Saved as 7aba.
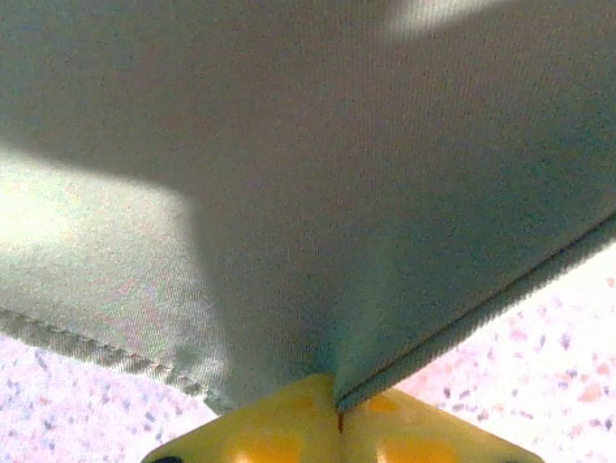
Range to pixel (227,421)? 7.4 cm
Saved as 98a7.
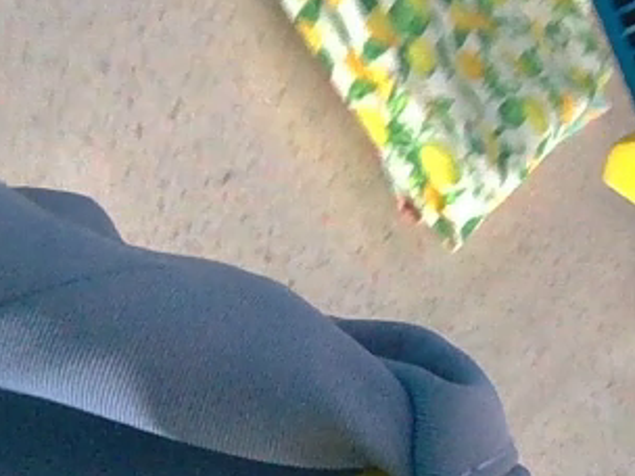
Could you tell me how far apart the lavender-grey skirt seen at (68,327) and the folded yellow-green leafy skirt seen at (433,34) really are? 35.6 cm
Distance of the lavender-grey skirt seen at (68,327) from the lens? 9.6 cm
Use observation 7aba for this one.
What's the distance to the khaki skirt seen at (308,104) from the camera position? 9.0 cm
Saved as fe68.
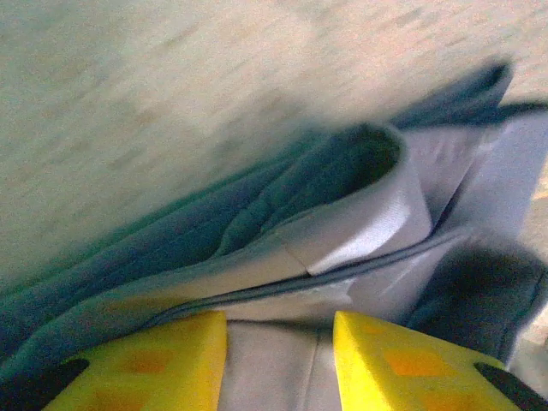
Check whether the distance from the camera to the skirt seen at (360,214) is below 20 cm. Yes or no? Yes
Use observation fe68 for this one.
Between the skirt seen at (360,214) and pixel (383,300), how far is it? 4.6 cm
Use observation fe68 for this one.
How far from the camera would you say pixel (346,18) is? 8.1 cm
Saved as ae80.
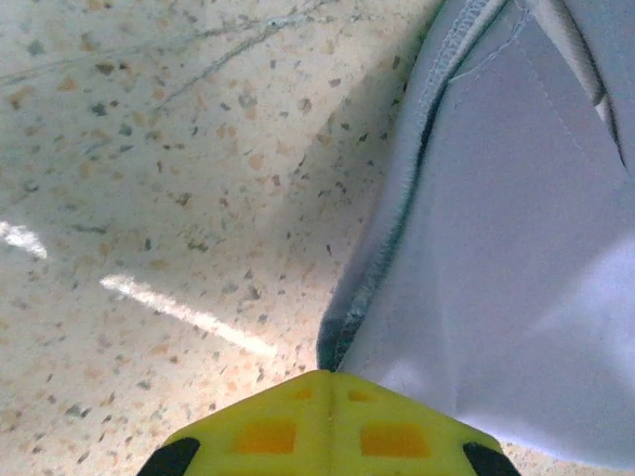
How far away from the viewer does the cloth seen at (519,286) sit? 15.8 cm
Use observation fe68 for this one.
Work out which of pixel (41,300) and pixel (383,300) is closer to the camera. Pixel (41,300)
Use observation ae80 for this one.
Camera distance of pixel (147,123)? 9.1 cm
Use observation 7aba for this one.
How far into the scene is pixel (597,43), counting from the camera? 7.7 cm
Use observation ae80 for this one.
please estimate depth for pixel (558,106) 13.2 cm
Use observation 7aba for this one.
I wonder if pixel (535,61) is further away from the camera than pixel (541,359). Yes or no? No
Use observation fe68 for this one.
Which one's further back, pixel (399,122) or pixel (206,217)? Pixel (399,122)
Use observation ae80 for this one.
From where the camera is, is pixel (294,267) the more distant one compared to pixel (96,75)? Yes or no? Yes
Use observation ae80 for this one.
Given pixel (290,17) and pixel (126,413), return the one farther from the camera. Pixel (126,413)
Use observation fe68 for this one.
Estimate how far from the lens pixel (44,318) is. 7.2 cm
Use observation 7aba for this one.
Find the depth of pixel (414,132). 8.8 cm
